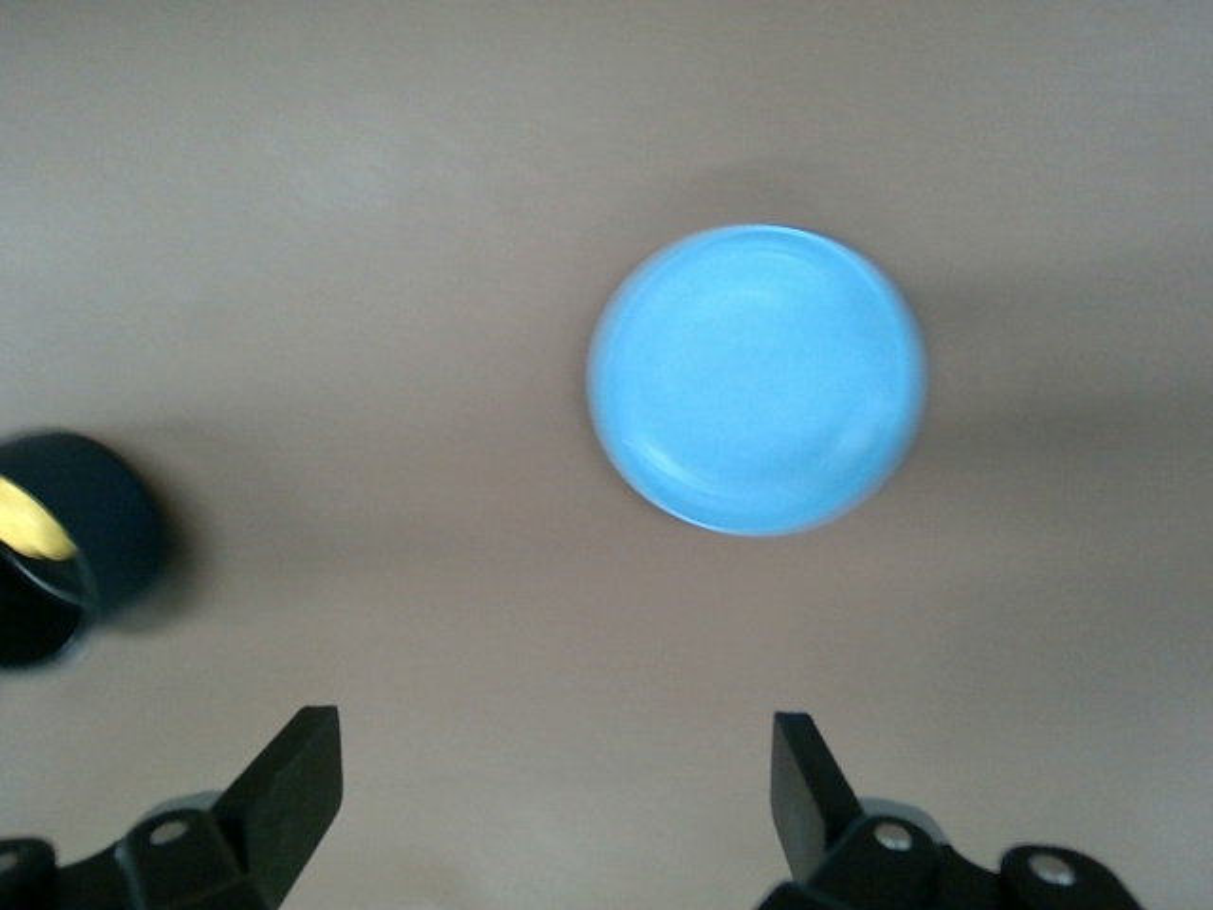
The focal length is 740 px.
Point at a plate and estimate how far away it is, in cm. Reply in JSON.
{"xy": [755, 378], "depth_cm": 47.6}
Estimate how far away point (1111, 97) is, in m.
0.413
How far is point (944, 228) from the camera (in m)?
0.444
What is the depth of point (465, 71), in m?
0.452
